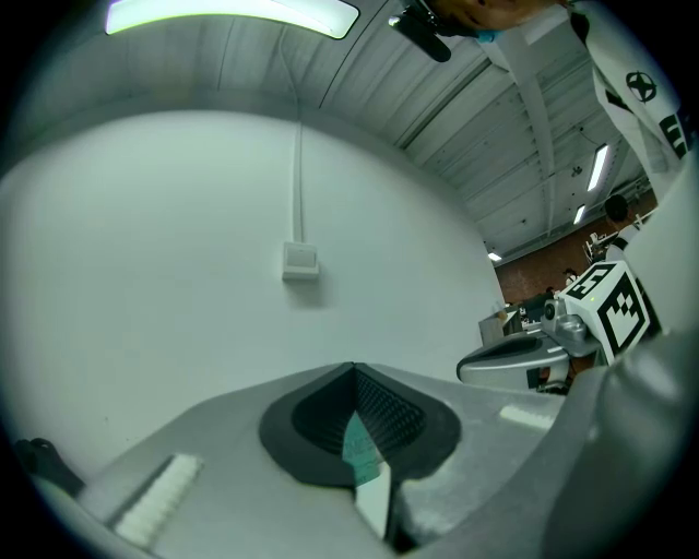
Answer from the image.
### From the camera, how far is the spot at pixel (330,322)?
0.41 m

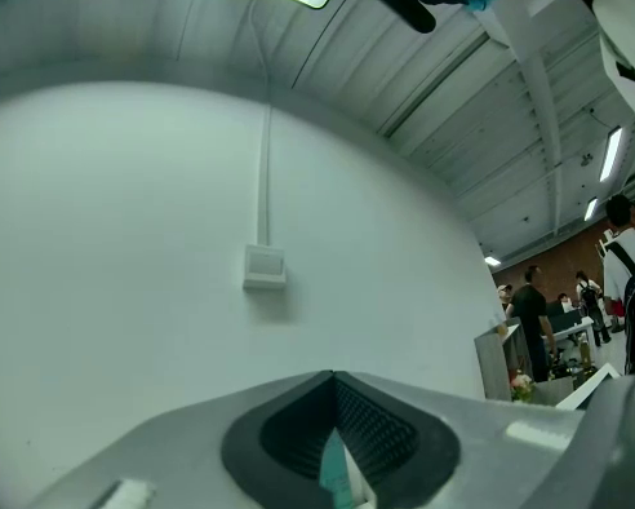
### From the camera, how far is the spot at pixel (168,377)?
0.25 m

